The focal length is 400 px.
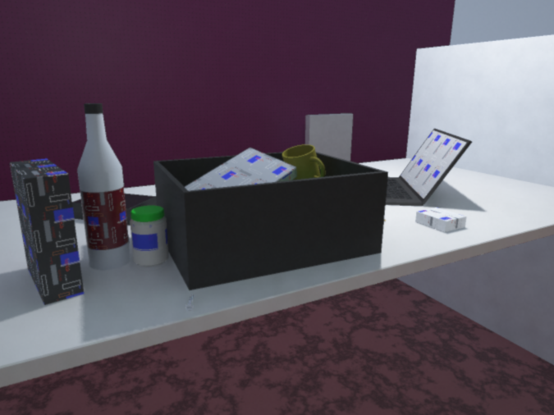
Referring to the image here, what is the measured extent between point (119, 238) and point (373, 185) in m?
0.49

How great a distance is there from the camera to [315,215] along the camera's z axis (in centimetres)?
73.9

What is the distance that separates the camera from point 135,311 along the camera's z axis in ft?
1.98

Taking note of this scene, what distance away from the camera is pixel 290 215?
715 millimetres

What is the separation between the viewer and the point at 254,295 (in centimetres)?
65.8

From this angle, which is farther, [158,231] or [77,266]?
[158,231]

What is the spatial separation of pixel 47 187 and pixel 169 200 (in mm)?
219

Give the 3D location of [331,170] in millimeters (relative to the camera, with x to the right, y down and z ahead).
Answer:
(127, -88, 951)

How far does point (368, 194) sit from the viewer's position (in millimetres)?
780

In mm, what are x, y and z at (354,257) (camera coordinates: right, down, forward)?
(153, 98, 807)

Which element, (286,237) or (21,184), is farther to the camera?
(286,237)

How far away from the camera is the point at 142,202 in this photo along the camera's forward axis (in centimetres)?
101.4

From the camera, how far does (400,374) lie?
1.42 meters

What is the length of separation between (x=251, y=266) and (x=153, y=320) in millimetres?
196

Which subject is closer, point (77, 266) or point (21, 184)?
point (21, 184)

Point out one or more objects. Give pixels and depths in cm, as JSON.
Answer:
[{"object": "laptop", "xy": [426, 169], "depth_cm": 126.9}, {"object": "mug", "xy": [304, 161], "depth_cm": 89.1}, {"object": "box", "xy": [441, 219], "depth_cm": 96.2}, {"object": "bottle", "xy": [103, 197], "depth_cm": 69.9}]

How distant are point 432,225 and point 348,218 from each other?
1.047 ft

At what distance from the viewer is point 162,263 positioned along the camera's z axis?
76.8cm
